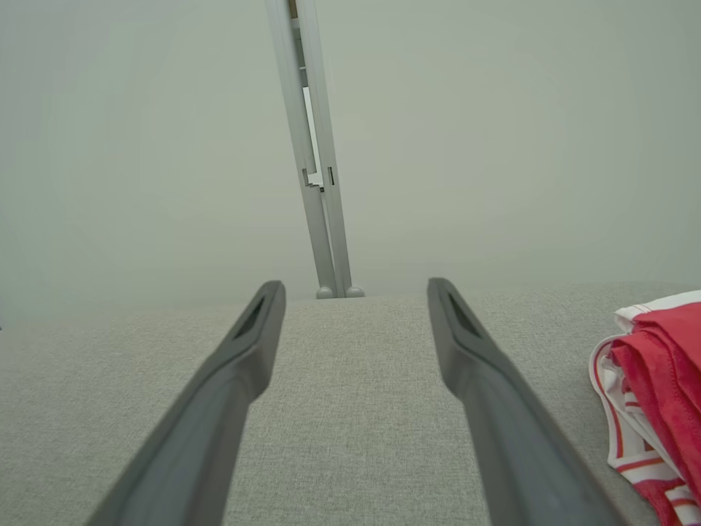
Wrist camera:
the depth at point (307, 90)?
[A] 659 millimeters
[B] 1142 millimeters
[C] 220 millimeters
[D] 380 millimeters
A
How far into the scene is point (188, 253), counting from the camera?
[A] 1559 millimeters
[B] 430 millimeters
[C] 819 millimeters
C
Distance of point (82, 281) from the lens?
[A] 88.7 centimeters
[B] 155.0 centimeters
A
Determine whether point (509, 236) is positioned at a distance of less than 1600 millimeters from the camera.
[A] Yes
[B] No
A
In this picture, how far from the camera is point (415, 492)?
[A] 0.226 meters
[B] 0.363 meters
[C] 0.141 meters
A
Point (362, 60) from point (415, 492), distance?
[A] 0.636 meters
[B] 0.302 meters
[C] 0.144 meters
A
